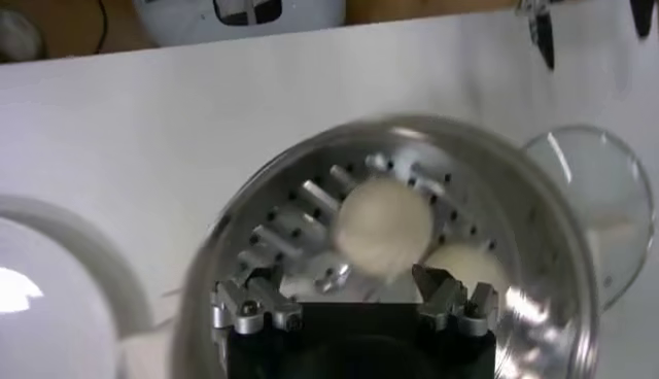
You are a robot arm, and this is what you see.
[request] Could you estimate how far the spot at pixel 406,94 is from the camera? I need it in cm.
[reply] 44.1 centimeters
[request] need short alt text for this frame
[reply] Robot gripper over buns in a steamer
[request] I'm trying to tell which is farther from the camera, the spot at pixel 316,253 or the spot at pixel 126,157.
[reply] the spot at pixel 126,157
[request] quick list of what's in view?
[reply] A metal steamer pot with two pale round buns, a white plate, a clear glass dish, and a black gripper with metal fingers.
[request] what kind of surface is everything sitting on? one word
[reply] Table
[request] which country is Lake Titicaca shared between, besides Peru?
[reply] Lake Titicaca is shared between Peru and Bolivia.
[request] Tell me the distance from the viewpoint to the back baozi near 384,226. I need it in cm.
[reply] 25.6 centimeters
